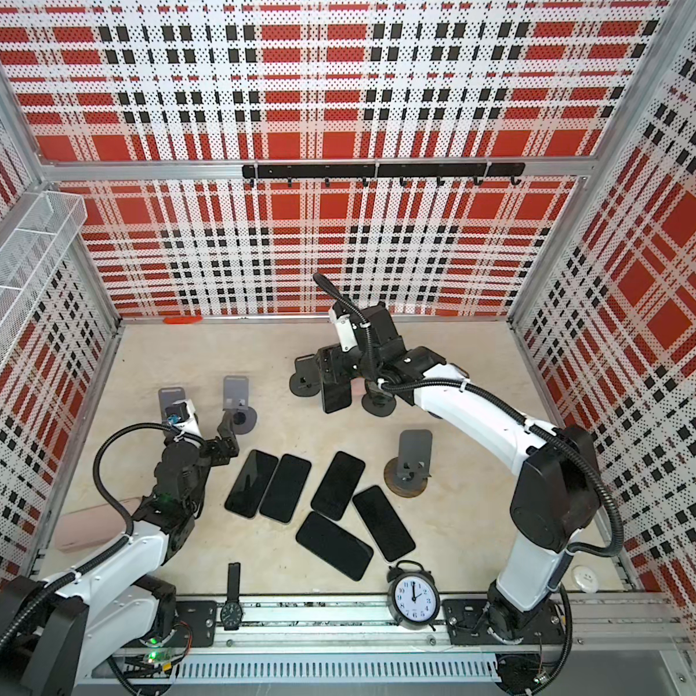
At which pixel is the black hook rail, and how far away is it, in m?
(288, 172), 0.904 m
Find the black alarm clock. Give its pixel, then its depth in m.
(412, 595), 0.756 m
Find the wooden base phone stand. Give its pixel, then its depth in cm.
(408, 474), 87.1 cm
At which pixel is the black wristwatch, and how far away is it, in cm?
(232, 611), 76.0 cm
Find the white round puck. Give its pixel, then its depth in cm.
(583, 576), 79.3 cm
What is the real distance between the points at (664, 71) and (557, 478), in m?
0.805
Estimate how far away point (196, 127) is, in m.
0.859
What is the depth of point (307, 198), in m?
0.994
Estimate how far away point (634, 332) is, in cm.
84.2
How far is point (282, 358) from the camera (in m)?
1.132
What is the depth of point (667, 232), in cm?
76.9
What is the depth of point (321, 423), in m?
1.025
